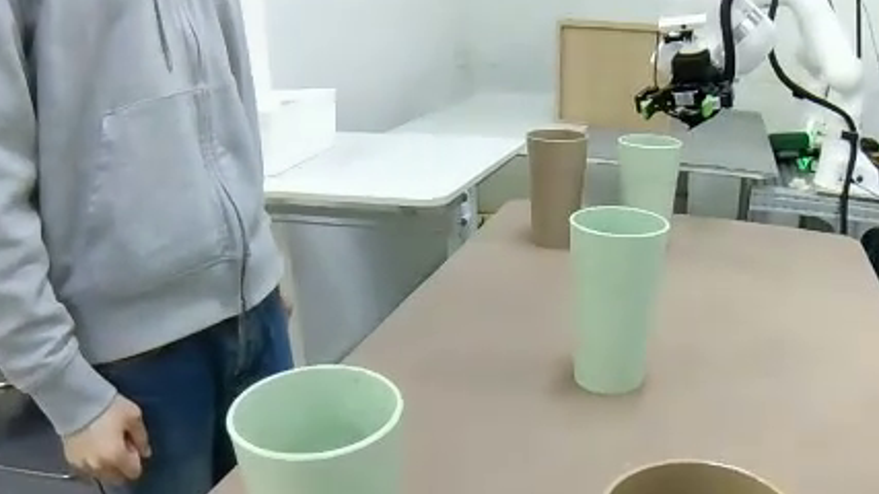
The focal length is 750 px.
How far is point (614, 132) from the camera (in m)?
2.306
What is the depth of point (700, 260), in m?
1.011
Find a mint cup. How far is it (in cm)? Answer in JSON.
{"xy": [315, 431], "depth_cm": 40.7}
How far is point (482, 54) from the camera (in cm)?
361.8
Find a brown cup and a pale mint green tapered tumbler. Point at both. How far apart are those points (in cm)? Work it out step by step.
Brown cup: at (558, 149), depth ~ 97.5 cm
Pale mint green tapered tumbler: at (618, 241), depth ~ 60.1 cm
Gap across the image ~ 18.1 cm
Depth gap = 97.5 - 60.1 = 37.4 cm
Total distance = sqrt(gap across the image**2 + depth gap**2) = sqrt(18.1**2 + 37.4**2) = 41.5 cm
